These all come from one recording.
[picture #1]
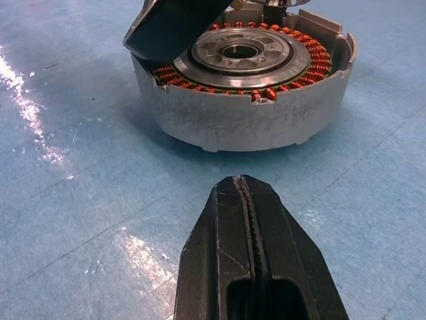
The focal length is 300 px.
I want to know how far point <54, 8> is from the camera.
252 mm.

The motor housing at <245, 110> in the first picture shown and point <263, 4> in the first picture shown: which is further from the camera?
Point <263, 4> in the first picture shown.

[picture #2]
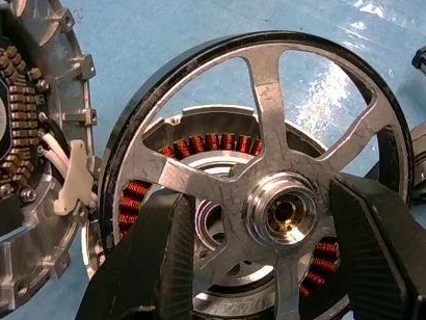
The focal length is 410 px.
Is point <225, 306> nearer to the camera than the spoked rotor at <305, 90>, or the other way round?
Point <225, 306>.

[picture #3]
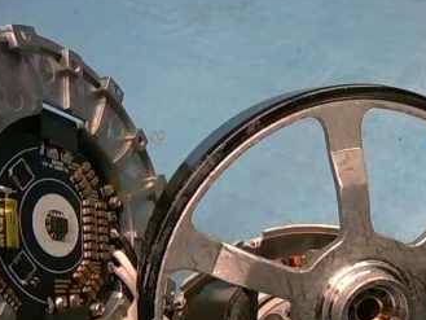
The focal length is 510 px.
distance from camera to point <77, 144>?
135 mm.

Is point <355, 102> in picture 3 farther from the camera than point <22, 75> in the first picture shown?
No.

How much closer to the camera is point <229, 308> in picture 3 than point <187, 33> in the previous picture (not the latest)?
150 mm.

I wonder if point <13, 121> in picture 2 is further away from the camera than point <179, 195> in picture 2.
Yes.

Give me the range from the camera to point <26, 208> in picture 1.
106 mm.

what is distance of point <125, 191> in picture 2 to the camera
98 mm.

